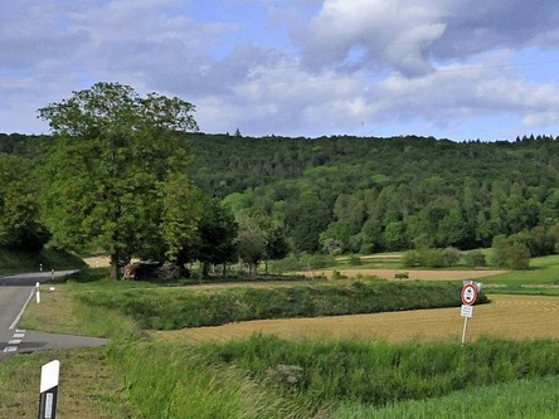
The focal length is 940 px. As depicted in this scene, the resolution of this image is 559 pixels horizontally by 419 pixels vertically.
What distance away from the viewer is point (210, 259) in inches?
3071

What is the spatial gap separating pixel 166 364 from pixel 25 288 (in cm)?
4222

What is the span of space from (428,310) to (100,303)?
1007 inches

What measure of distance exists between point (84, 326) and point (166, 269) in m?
44.4

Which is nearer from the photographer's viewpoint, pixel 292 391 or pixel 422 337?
pixel 292 391

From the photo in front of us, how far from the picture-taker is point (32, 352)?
19220 mm

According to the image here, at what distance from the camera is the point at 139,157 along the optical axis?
65395 millimetres

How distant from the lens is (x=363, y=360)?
2408 centimetres

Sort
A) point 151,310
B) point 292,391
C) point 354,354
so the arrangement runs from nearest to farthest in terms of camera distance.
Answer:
point 292,391, point 354,354, point 151,310

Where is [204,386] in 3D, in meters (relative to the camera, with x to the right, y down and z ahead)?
(-1.09, 2.58, 13.59)

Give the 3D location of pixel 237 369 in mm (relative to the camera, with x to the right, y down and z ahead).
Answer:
(-870, 3297, 19312)

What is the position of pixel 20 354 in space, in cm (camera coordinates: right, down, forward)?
(-535, 299, 1926)

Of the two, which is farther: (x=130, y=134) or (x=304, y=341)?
(x=130, y=134)

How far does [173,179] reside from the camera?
209ft

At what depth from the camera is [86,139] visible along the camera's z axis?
6536cm

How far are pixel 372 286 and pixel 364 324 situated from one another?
49.5 feet

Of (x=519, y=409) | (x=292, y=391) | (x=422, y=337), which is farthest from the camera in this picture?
(x=422, y=337)

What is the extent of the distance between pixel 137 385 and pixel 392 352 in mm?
11898

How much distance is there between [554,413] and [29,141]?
205 feet

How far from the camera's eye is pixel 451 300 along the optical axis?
64823 mm

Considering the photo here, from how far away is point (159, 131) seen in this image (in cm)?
6668

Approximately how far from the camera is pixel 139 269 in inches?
2815

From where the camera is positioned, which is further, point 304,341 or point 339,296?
point 339,296
